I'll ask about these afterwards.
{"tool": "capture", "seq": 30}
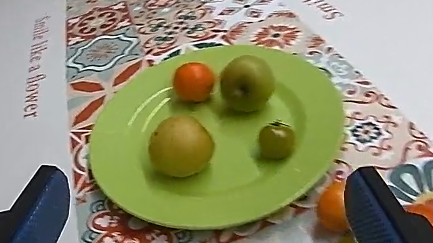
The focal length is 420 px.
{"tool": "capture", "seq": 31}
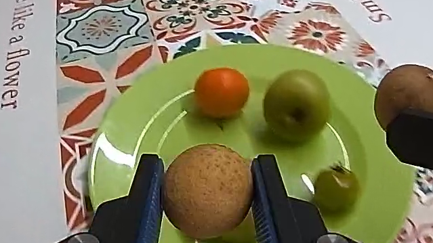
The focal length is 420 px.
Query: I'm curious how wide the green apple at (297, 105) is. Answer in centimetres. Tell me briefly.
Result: Close to 4.6 centimetres.
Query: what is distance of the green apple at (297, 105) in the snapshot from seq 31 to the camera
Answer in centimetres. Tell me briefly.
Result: Its depth is about 27.1 centimetres.
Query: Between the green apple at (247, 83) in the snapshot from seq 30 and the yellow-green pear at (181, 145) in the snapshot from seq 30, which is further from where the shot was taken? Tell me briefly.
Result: I'd go with the green apple.
